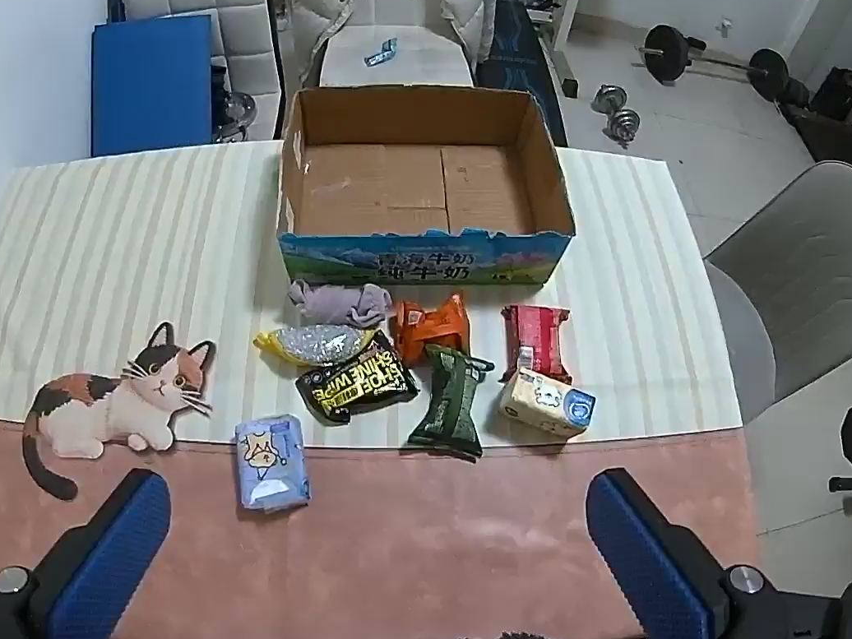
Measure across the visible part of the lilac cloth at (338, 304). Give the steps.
Physical span ~ 11.4 cm
Edges: (292, 303), (390, 307)
Span in the image = sqrt((390 - 292)**2 + (307 - 303)**2) = 98 px
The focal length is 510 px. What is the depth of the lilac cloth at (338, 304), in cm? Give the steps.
Depth = focal length * physical span / span in the image = 510 * 11.4 / 98 = 59.3 cm
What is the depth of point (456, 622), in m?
0.461
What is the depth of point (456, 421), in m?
0.515
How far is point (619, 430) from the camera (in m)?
0.550
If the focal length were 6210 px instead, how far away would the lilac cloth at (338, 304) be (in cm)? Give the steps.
Depth = focal length * physical span / span in the image = 6210 * 11.4 / 98 = 722.4 cm
